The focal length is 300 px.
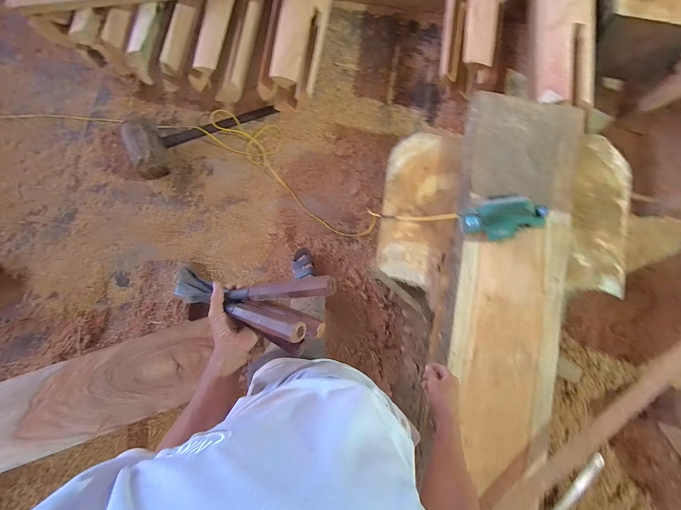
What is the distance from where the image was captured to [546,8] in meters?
1.29

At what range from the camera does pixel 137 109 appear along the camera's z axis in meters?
1.66

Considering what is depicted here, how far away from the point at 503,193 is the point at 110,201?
1.81 m

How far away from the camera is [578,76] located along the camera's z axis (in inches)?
48.08

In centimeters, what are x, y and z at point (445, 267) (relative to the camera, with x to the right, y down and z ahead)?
(37.0, 4.4, 104.4)

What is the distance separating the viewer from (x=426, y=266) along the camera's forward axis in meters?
1.07

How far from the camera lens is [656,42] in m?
1.33

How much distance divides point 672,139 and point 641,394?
1321mm

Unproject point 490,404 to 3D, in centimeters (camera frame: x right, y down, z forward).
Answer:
(46.8, 46.6, 92.2)

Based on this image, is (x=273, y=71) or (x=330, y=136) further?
(x=330, y=136)

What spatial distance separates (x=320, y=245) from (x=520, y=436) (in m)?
1.03

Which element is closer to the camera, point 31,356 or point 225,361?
point 225,361

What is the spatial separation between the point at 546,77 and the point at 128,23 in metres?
1.87

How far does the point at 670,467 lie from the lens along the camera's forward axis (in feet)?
4.01

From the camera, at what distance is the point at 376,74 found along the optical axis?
5.264 feet

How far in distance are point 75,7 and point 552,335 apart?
7.717 feet

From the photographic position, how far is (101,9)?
1349 mm

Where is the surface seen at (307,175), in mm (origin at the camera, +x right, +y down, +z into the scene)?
(-168, -402, 1493)

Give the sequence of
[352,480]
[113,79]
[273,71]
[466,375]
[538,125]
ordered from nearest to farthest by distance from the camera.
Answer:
[352,480]
[466,375]
[538,125]
[273,71]
[113,79]

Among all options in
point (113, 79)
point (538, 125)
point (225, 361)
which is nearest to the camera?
point (225, 361)

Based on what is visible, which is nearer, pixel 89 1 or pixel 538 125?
pixel 538 125

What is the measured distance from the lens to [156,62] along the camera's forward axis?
137.5 cm

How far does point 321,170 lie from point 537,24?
114.9cm
